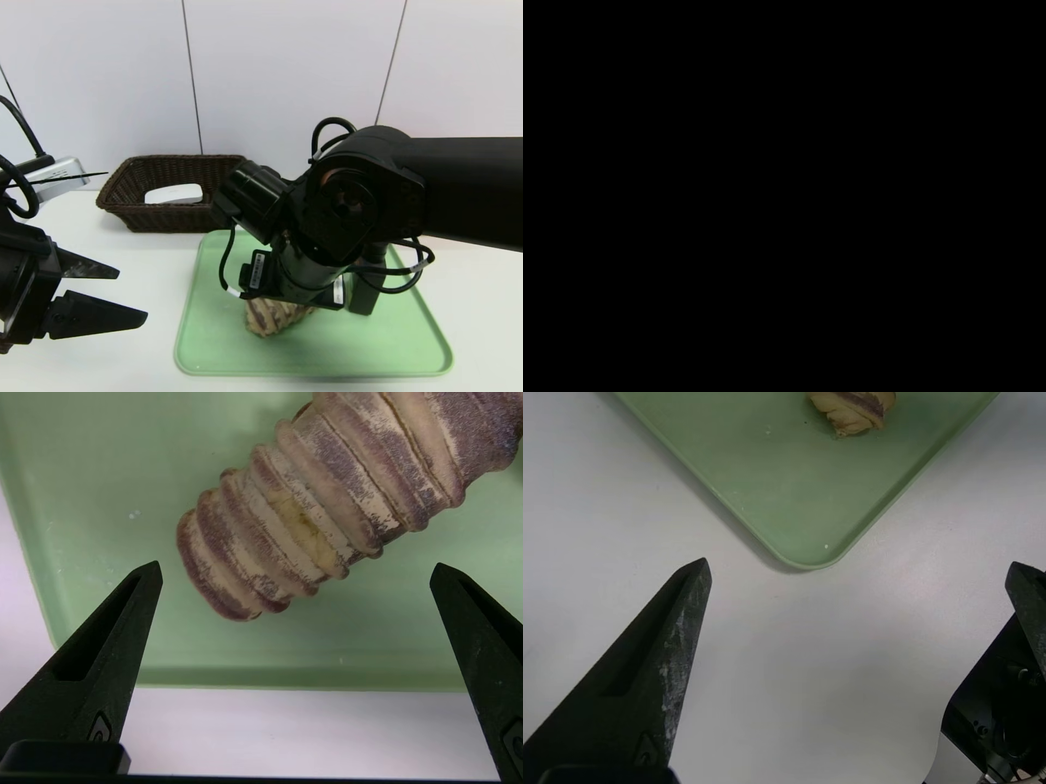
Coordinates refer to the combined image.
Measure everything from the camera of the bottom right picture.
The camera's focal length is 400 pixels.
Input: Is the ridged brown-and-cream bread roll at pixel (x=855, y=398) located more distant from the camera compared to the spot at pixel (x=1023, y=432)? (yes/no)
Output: no
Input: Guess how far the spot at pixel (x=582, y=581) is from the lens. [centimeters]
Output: 25.9 cm
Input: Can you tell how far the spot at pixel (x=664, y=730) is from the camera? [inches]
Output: 3.4 in
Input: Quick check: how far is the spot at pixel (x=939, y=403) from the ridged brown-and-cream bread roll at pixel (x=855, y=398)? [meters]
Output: 0.099 m
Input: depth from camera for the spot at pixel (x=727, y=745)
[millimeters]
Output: 267 mm
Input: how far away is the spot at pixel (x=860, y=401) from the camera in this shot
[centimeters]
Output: 26.0 cm
